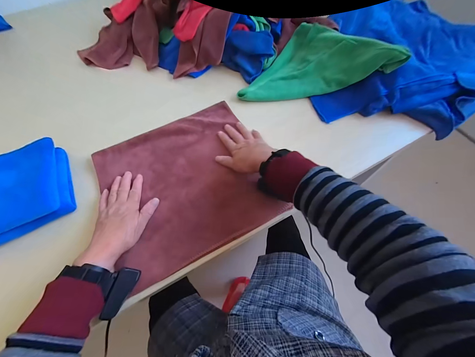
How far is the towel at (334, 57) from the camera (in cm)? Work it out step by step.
Edge pixels: (238, 91), (408, 59)
True size: about 45.6 cm
Apparent size = sqrt((408 - 238)^2 + (91 - 59)^2) = 173 px
Focal length: about 200 px
Depth = focal length * true size / apparent size = 200 * 45.6 / 173 = 52.7 cm
